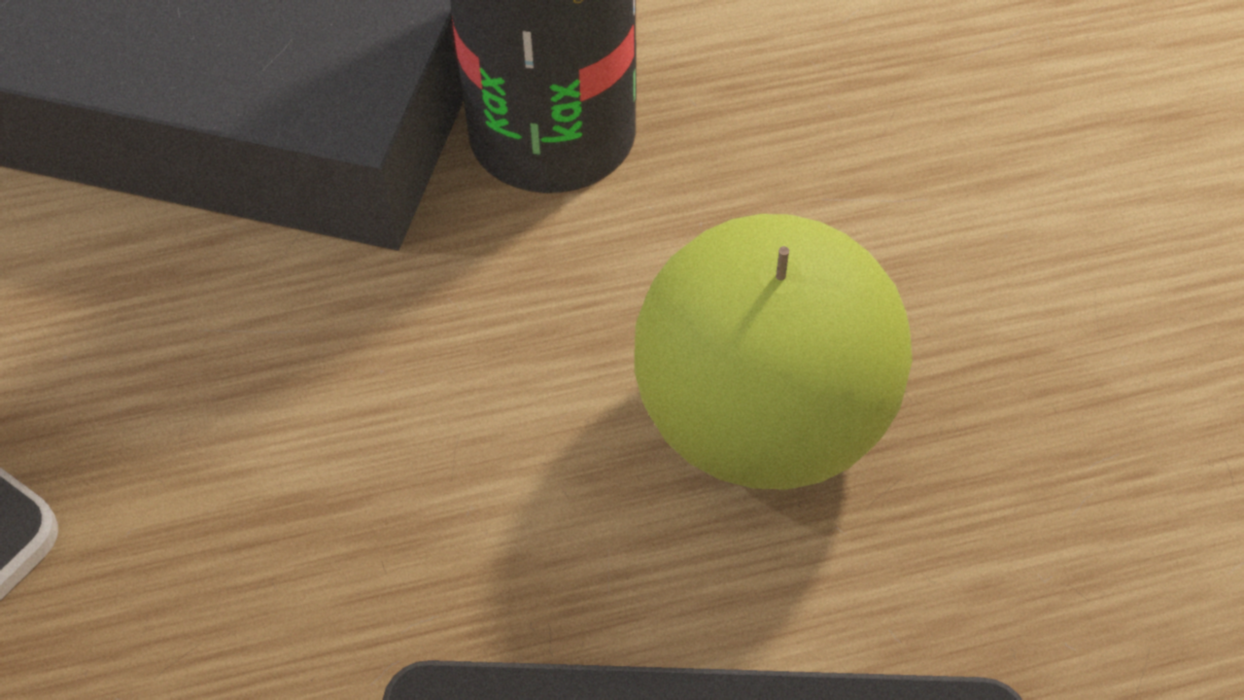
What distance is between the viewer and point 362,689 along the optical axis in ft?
1.292

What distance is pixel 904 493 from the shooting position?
0.423 meters

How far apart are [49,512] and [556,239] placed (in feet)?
0.521

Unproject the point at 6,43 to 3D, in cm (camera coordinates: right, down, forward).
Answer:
(-17.8, -8.9, 46.4)

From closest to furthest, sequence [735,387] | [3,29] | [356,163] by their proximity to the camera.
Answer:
[735,387] < [356,163] < [3,29]

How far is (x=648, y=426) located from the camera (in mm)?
435

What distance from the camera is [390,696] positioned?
384 mm

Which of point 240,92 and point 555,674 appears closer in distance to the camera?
point 555,674

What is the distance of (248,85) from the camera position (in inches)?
17.86

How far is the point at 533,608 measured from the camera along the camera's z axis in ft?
1.330

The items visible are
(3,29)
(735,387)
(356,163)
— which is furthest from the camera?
(3,29)

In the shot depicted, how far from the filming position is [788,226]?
0.395 m

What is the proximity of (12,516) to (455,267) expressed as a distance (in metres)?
0.138

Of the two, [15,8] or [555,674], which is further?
[15,8]

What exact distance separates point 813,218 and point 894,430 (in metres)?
0.075

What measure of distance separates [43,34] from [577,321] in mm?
177

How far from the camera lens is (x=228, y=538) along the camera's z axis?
41.7 centimetres

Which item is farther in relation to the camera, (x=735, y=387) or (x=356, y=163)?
(x=356, y=163)

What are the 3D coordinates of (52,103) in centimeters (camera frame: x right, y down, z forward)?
(-16.0, -6.9, 45.2)

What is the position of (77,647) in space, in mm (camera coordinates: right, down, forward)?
(-136, 74, 401)

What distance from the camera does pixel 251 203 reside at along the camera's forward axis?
1.534ft

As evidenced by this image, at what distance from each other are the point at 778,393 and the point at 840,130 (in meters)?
0.144

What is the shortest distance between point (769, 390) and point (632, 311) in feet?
0.291
